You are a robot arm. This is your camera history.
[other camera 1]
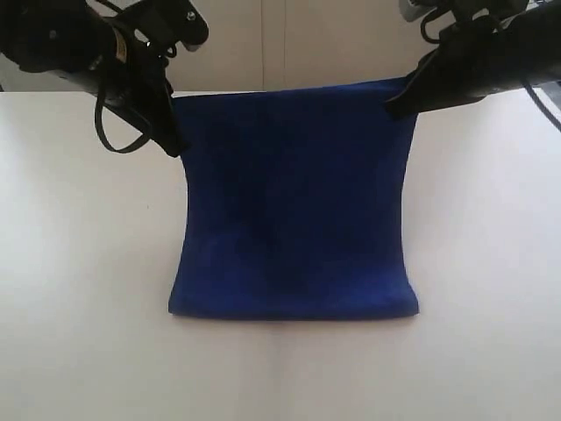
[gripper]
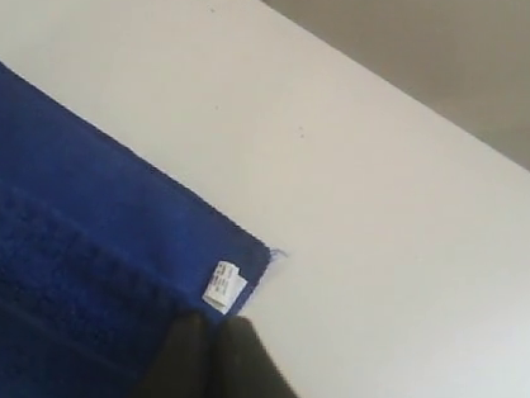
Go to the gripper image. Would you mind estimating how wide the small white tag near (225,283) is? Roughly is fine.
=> 2 cm
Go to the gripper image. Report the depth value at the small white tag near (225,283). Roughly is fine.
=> 36 cm
